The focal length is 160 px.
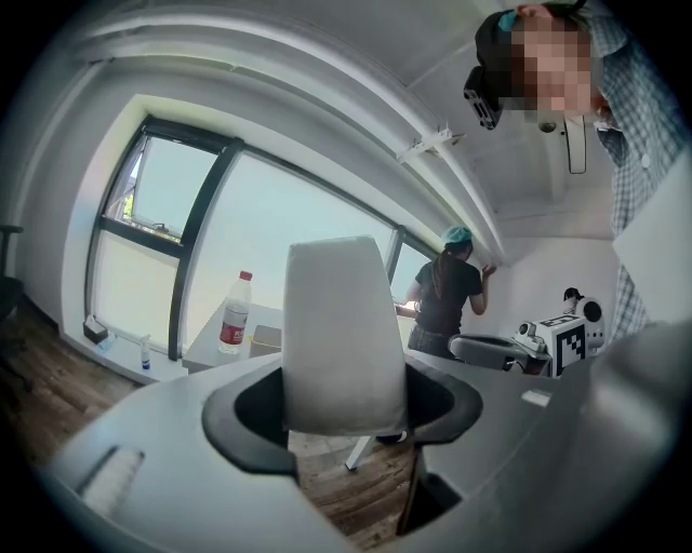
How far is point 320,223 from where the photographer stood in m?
1.328

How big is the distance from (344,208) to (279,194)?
57.4 cm

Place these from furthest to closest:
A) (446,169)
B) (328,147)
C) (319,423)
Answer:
1. (446,169)
2. (328,147)
3. (319,423)

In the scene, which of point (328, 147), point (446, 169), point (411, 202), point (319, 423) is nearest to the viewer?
point (319, 423)

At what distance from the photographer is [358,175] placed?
3.433 feet

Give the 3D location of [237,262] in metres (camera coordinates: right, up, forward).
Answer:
(-0.783, 0.082, 1.043)

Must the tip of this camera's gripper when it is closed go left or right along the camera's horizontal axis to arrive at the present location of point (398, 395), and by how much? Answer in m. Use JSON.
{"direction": "right", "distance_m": 0.019}

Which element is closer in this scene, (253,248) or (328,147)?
(328,147)

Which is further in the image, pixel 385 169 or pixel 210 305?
pixel 385 169

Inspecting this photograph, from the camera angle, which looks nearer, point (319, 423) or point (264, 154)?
point (319, 423)

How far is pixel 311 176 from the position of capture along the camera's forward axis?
1.167m

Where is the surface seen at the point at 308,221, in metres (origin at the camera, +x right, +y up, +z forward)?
(-0.308, 0.429, 1.277)

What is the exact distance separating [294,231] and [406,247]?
132.4 centimetres

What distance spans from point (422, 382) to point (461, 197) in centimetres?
167.3

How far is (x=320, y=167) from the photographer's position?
3.470 ft

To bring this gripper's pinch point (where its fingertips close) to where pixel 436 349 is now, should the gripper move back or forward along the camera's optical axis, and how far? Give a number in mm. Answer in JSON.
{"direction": "forward", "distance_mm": 715}

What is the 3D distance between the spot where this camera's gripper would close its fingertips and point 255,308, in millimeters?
818

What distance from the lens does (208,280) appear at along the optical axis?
94.8 centimetres

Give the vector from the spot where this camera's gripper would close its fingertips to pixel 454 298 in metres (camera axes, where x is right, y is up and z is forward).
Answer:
(0.604, -0.085, 0.711)

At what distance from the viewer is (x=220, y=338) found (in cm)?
34.8

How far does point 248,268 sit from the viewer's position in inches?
42.76

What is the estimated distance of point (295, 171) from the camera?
43.35 inches

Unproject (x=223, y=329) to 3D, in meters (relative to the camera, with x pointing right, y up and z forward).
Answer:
(-0.313, -0.142, 0.345)

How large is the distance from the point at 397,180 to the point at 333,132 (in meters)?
0.636

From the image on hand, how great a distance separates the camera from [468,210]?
1.303m

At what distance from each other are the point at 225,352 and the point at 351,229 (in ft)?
4.435

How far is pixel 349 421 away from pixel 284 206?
1343 mm
